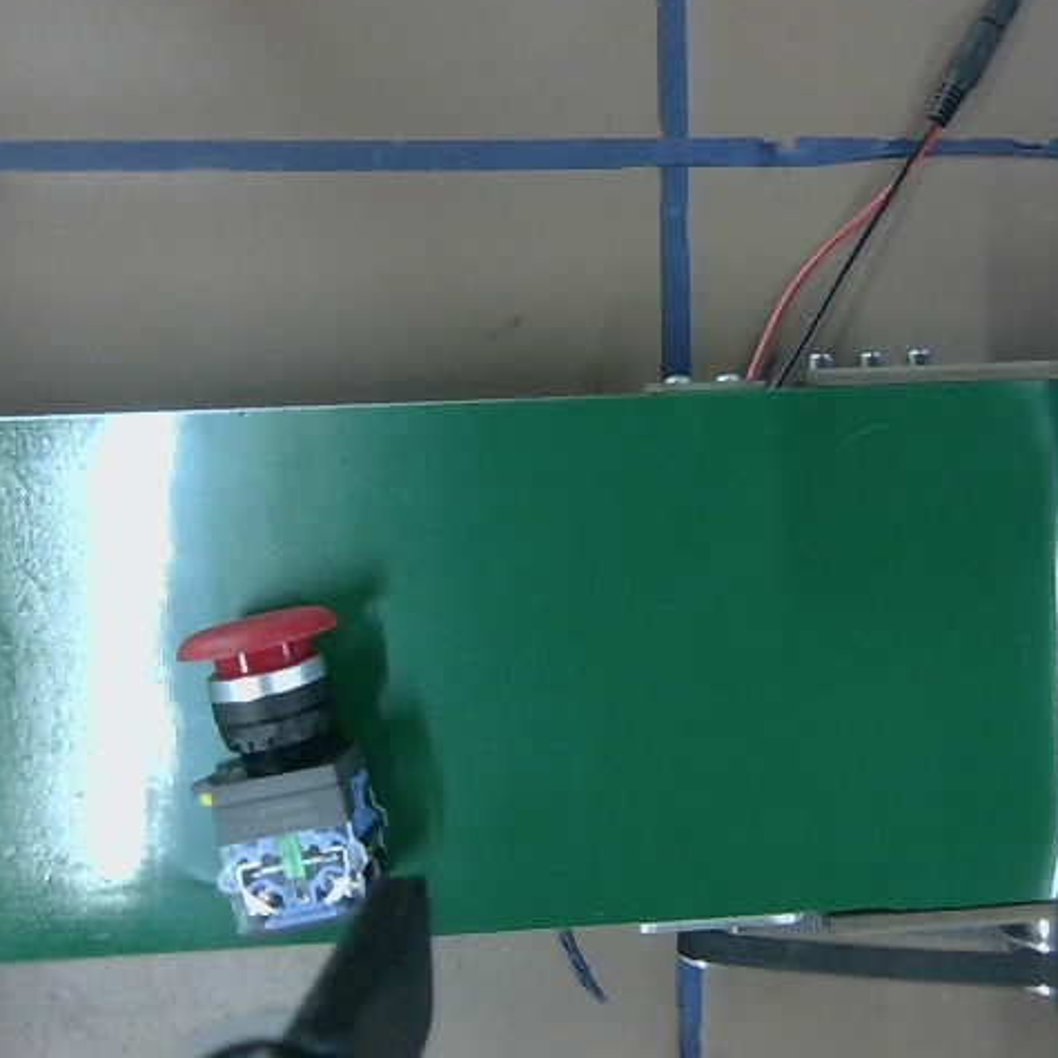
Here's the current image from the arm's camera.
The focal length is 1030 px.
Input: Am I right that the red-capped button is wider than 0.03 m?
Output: Nope.
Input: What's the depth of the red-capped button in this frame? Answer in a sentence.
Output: The camera is 0.271 m from the red-capped button.
